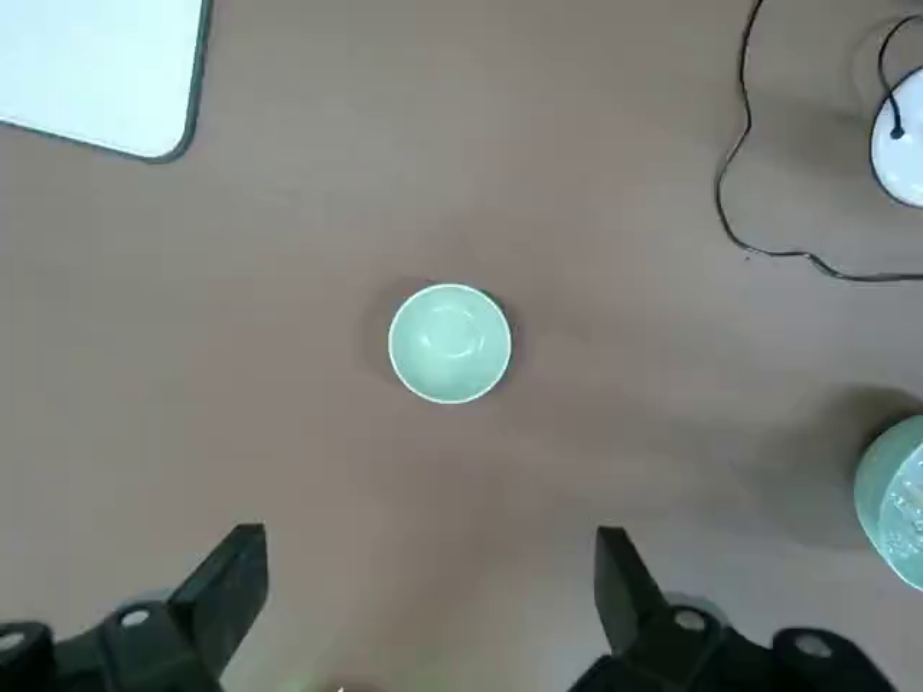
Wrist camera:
Q1. The small green bowl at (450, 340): how far in front of the fingers, along the direction the hand points (inches)? No need to be exact. Write numbers in words.
A1. Eighteen inches.

